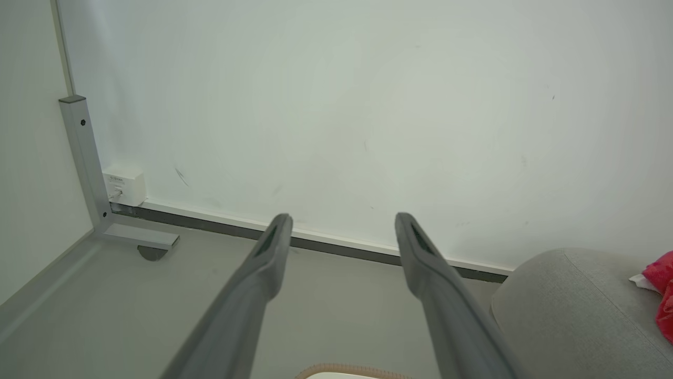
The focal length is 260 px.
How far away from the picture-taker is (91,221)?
559 mm

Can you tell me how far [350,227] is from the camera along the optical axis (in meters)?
0.768

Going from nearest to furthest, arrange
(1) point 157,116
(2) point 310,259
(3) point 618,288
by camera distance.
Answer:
(3) point 618,288 < (1) point 157,116 < (2) point 310,259

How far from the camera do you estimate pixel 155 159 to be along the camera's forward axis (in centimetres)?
65.5

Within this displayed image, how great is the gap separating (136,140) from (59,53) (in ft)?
0.800

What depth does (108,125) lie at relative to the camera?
0.610m

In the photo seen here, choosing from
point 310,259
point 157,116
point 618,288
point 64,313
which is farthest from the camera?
point 310,259

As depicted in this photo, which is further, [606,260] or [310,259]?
[310,259]

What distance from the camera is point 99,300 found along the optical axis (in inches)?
20.44

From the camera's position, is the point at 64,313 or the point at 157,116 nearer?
the point at 64,313

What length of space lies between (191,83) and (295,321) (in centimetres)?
59.6

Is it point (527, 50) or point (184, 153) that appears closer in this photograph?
point (527, 50)

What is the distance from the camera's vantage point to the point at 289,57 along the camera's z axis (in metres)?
0.541

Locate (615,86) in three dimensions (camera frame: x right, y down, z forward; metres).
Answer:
(0.656, -0.270, 0.558)

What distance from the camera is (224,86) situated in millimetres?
569

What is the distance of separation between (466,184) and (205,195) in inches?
28.40

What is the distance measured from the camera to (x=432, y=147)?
2.102 ft

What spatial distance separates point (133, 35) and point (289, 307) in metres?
0.698

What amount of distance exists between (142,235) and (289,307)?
0.397 m

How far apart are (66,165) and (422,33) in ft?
2.489

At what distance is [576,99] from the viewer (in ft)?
1.891

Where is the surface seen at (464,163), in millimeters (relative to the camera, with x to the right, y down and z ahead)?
(333, -98, 663)

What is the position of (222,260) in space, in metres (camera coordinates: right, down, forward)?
(-0.310, 0.162, 0.687)
